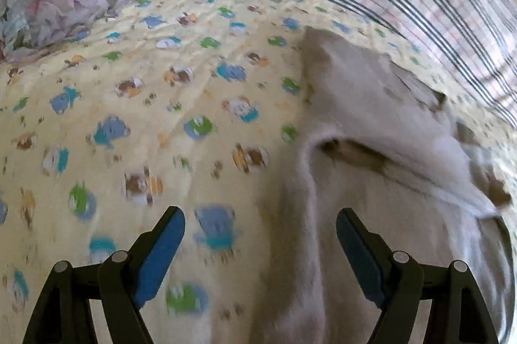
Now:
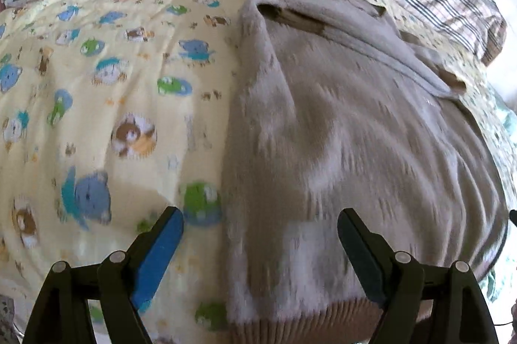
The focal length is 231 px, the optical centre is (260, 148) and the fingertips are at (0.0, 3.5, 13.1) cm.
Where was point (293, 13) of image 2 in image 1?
[353, 145]
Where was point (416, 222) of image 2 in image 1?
out of view
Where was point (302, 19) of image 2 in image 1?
[361, 152]
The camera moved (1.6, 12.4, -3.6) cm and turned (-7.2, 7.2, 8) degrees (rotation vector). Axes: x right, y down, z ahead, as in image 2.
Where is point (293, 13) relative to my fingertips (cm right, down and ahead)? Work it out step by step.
Same point in image 1: (353, 145)
Lens distortion: too large to triangulate
Depth by eye ≈ 24.0 cm
Right of the camera ≈ 4.0 cm
Down from the camera ≈ -16.1 cm
From the fingertips = (right, down, depth) - fingertips = (4.0, -16.1, 24.0) - (0.0, 3.5, 13.1) = (4.0, -19.6, 10.9) cm
Between the fingers? no
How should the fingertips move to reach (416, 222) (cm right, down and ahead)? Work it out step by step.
Same point in image 1: out of view, so can't triangulate
Depth by eye ≈ 14.2 cm
Right of the camera ≈ 12.1 cm
Down from the camera ≈ 5.8 cm
From the fingertips = (right, down, depth) - fingertips = (12.1, 5.8, 14.2) - (0.0, 3.5, 13.1) = (12.1, 2.3, 1.1) cm
Between the fingers? no
